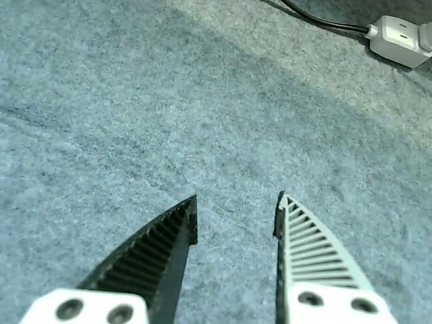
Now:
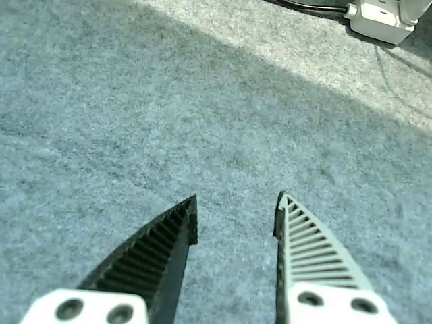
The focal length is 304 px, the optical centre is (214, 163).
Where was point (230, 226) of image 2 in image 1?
[240, 234]
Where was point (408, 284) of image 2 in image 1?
[408, 305]
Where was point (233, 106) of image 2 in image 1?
[251, 116]
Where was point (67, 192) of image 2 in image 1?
[85, 187]
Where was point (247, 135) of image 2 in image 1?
[263, 145]
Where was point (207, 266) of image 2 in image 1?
[216, 271]
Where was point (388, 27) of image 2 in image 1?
[407, 51]
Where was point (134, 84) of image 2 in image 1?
[157, 86]
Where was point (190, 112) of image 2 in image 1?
[210, 118]
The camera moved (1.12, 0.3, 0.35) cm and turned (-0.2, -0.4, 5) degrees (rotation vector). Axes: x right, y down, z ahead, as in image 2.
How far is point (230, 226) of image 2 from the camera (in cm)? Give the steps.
In image 1: (240, 234)
Lens distortion: small
Corrected for the turn = (240, 234) rotated by (0.2, 0.4, -5) degrees = (248, 230)
Parallax in x = 248 - 230 = 18 px
Pixels from centre = 248 - 214 = 34 px
Depth = (focal length × move right - pixels from centre × move ahead) / parallax = (304 × 1.12 - 34 × 0.35) / 18 = (340.48 - 11.9) / 18 = 328.58 / 18 = 18.3 cm
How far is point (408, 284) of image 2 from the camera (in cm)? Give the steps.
In image 1: (408, 305)
Lens distortion: small
Corrected for the turn = (408, 305) rotated by (0.2, 0.4, -5) degrees = (422, 287)
Parallax in x = 422 - 408 = 14 px
Pixels from centre = 422 - 214 = 208 px
Depth = (focal length × move right - pixels from centre × move ahead) / parallax = (304 × 1.12 - 208 × 0.35) / 14 = (340.48 - 72.8) / 14 = 267.68 / 14 = 19.1 cm
